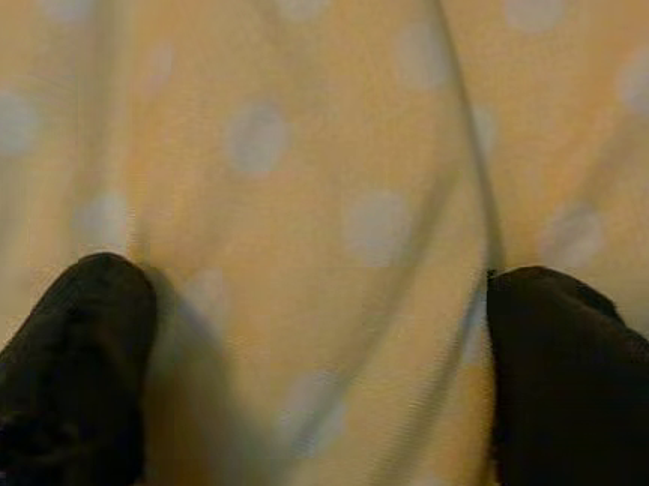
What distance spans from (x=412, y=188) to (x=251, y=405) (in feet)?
0.136

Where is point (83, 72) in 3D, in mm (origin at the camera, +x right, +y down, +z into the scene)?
(-42, -30, 103)

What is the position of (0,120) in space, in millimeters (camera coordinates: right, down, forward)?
(-56, -21, 101)

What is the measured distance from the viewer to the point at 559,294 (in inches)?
3.52

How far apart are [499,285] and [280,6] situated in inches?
2.25

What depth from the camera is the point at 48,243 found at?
9.9 cm

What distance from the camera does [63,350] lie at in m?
0.071

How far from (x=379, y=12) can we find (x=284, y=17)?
1.5 centimetres

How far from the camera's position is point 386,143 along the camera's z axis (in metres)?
0.096

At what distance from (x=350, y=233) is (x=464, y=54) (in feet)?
0.116

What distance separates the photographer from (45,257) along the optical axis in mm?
99

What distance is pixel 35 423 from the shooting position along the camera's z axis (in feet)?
0.206

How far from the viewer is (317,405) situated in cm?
9.2

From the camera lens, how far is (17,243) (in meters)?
0.099

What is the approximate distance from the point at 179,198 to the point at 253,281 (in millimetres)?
18

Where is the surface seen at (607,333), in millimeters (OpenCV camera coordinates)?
(35, 11, 80)

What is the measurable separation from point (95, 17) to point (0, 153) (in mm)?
29

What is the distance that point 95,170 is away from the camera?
101 millimetres
